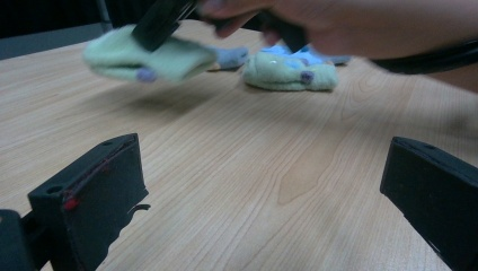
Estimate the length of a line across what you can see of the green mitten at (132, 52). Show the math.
Actual span: about 11.7 cm
Edges: (87, 45), (212, 66)
Span in pixels = sqrt((212 - 87)^2 + (66 - 45)^2) = 127 px
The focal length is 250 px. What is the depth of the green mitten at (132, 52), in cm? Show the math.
Distance = focal length * actual span / span in pixels = 250 * 11.7 / 127 = 23.0 cm
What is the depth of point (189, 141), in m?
0.213
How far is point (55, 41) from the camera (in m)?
1.389
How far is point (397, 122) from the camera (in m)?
0.241
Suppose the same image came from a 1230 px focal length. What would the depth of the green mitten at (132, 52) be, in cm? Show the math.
Distance = focal length * actual span / span in pixels = 1230 * 11.7 / 127 = 113.3 cm
